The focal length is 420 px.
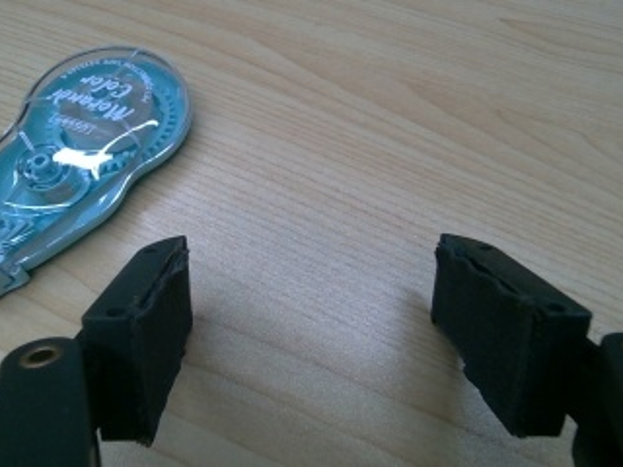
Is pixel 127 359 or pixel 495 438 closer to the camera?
pixel 127 359

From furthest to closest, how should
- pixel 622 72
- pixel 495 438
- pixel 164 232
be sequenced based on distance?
pixel 622 72 → pixel 164 232 → pixel 495 438

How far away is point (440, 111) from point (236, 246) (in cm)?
8.7

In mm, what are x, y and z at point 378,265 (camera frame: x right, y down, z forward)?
(18, 9, 119)

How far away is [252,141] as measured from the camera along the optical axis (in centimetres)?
13.9

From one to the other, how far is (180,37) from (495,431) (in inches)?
6.62

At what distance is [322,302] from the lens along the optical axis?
0.112 metres

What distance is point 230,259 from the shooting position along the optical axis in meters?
0.116

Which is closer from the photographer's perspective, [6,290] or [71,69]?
[6,290]

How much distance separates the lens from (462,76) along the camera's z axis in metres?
0.162

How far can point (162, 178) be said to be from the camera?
0.422 feet

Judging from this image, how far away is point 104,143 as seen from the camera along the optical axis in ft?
0.387

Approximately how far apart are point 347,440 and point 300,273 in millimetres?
42

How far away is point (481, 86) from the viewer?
160 mm

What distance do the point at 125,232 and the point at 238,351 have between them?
4.8 cm

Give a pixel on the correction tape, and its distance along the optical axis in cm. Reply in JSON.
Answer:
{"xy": [82, 137], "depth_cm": 11.8}

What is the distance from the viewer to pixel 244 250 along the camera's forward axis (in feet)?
0.387

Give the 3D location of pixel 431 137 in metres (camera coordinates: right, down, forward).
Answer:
(0.039, -0.032, 0.145)
